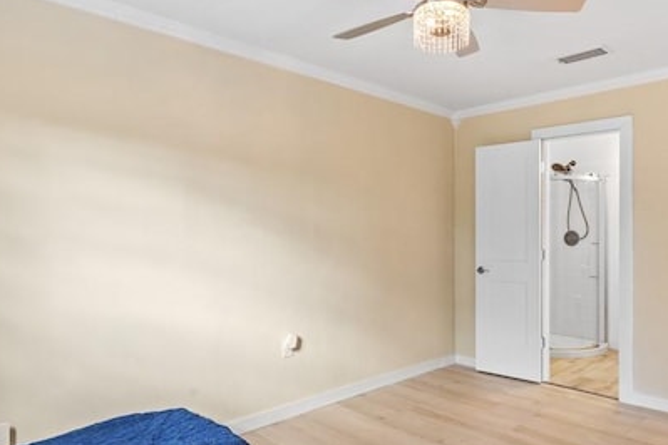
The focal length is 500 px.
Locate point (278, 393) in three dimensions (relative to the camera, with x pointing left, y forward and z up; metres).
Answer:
(0.34, 3.31, -1.11)

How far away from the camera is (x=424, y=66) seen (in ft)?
10.9

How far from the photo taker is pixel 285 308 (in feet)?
10.9

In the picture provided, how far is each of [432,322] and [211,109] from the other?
99.4 inches

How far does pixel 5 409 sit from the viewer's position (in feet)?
7.99

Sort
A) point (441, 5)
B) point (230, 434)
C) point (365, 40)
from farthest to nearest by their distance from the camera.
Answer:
point (365, 40) > point (230, 434) > point (441, 5)

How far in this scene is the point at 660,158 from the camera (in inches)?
124

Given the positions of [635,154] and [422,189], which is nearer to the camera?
[635,154]

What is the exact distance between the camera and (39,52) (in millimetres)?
2544

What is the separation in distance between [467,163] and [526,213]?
769 millimetres

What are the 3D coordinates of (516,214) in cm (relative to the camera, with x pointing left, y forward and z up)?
(-153, 400, 6)

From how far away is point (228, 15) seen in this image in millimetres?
2749

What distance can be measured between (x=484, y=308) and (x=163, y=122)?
288 centimetres

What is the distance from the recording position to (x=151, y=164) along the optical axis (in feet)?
9.30

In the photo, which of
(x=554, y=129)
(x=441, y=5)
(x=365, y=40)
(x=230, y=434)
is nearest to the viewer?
(x=441, y=5)

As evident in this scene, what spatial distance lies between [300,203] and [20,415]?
5.93 ft

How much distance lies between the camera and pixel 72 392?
2.60m

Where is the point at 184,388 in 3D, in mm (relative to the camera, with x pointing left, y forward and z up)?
(813, 2950, -937)

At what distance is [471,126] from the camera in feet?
14.5

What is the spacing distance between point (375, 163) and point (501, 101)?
1224 mm

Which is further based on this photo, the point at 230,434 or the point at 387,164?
the point at 387,164

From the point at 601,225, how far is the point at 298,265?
11.3ft

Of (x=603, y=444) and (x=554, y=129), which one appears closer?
(x=603, y=444)
